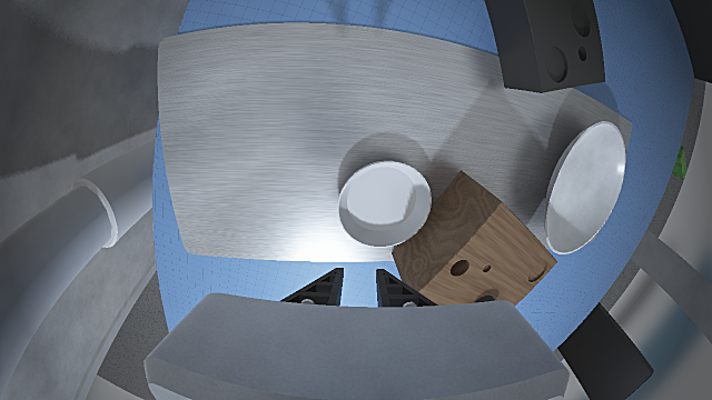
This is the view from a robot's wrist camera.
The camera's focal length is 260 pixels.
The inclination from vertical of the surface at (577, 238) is 39 deg.
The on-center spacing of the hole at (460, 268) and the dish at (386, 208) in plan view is 6.1 cm.
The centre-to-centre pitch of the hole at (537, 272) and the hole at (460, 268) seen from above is 10.8 cm.
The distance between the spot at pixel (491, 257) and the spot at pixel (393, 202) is 10.0 cm.
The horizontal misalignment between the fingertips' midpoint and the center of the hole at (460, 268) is 9.3 cm.
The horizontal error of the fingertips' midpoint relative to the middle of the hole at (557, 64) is 21.0 cm.
